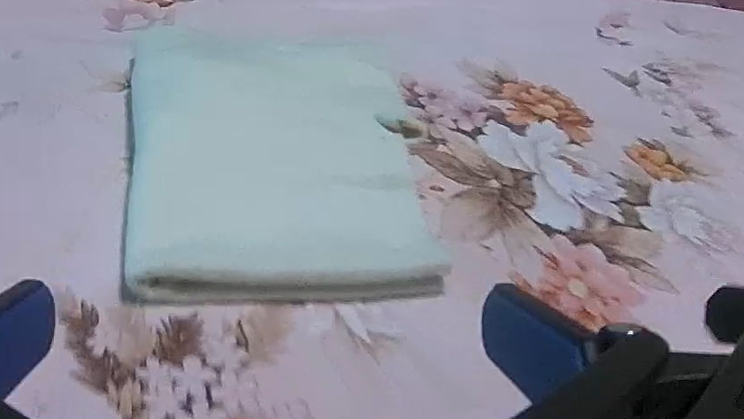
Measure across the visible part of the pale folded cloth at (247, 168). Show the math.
True size ~ 20.3 cm
Edge pixels: (126, 168), (411, 168)
Apparent size = 411 - 126 = 285 px
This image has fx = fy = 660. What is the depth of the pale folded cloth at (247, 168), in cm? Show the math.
Depth = focal length * true size / apparent size = 660 * 20.3 / 285 = 47.0 cm
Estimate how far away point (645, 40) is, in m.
0.777
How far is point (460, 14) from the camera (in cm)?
73.9
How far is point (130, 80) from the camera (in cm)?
55.2
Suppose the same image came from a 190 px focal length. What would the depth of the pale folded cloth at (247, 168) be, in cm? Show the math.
Depth = focal length * true size / apparent size = 190 * 20.3 / 285 = 13.5 cm
